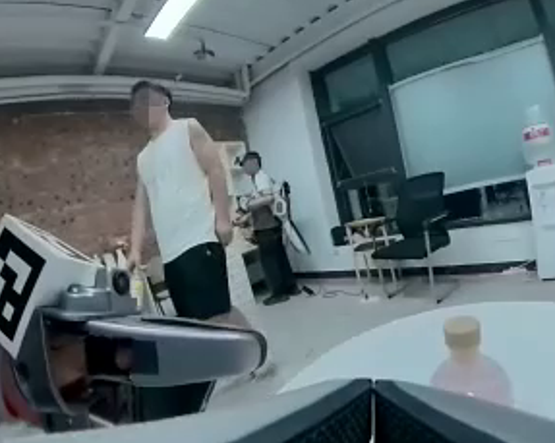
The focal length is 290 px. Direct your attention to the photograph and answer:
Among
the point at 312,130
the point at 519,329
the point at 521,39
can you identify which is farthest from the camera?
the point at 312,130

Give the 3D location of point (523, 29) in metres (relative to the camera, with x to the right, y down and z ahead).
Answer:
(1.989, -1.781, 1.700)

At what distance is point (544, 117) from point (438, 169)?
3.938ft

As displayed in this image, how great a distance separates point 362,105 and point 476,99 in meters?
1.227

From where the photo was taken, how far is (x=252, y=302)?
313.7 centimetres

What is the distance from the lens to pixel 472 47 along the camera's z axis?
2.085 m

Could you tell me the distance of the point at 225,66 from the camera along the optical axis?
3.600m

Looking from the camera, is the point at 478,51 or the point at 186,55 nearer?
the point at 478,51

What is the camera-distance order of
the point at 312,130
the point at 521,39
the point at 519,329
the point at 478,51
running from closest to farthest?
the point at 519,329 → the point at 521,39 → the point at 478,51 → the point at 312,130

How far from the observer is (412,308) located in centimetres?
186.2

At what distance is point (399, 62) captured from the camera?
2693mm

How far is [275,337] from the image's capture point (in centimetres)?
213.7

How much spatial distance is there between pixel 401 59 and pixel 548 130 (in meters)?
1.799

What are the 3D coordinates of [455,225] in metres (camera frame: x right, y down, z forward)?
(1.657, 0.025, 2.404)

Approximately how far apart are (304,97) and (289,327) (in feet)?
8.243

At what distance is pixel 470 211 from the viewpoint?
2357 mm

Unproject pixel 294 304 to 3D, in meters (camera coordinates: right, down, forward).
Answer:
(0.145, 0.799, 2.793)

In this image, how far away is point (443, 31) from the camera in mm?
2262

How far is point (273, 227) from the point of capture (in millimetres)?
3233

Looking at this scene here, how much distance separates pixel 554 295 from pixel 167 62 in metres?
4.237

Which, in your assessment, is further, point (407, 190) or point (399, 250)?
point (407, 190)

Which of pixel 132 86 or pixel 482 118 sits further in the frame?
pixel 132 86

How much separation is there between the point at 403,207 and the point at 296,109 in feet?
5.907
